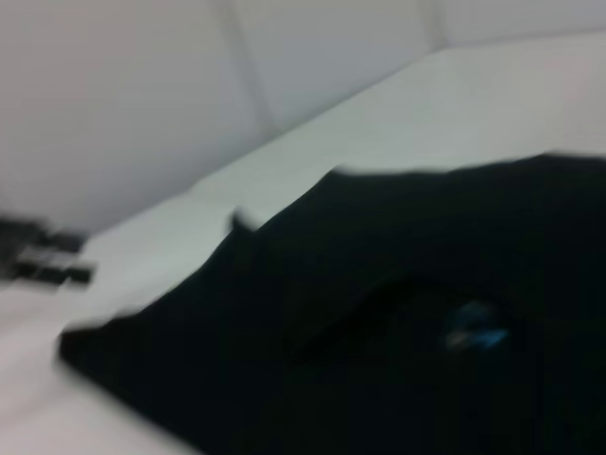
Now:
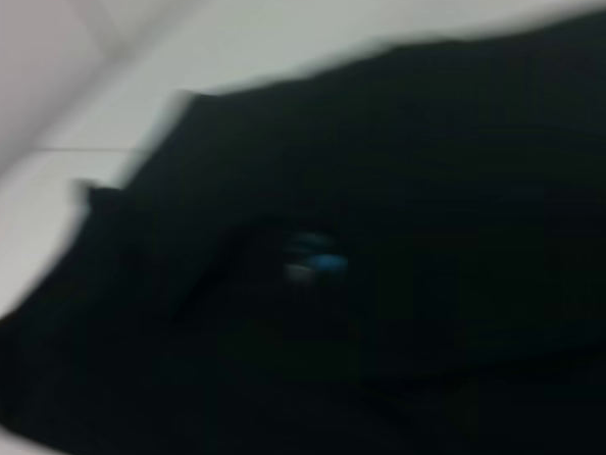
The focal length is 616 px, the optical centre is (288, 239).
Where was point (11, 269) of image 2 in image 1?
[174, 271]
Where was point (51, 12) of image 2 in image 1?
[277, 79]
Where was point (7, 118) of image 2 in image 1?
[206, 154]
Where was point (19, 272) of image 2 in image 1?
[182, 275]
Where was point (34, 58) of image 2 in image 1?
[248, 112]
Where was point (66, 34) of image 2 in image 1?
[282, 101]
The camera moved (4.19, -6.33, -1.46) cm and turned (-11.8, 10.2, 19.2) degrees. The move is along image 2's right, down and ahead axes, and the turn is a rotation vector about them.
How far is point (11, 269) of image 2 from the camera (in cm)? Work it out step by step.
Match in image 1: (174, 271)
Lens distortion: small
With the camera's turn undone = (174, 271) rotated by (11.8, -10.2, -19.2) degrees = (53, 201)
Shift in y = 201 − 269 = -68 px
Pixels from centre = 201 − 239 = -38 px
Depth = (focal length × move down − pixels from centre × move ahead) / shift = (616 × (-6.33) − (-38) × (-1.46)) / (-68) = (-3899.28 − 55.48) / (-68) = -3954.76 / (-68) = 58.2 cm
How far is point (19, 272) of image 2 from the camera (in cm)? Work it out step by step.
Match in image 1: (182, 275)
Lens distortion: small
With the camera's turn undone = (182, 275) rotated by (11.8, -10.2, -19.2) degrees = (63, 202)
Shift in y = 202 − 272 = -70 px
Pixels from centre = 202 − 239 = -37 px
Depth = (focal length × move down − pixels from centre × move ahead) / shift = (616 × (-6.33) − (-37) × (-1.46)) / (-70) = (-3899.28 − 54.02) / (-70) = -3953.3 / (-70) = 56.5 cm
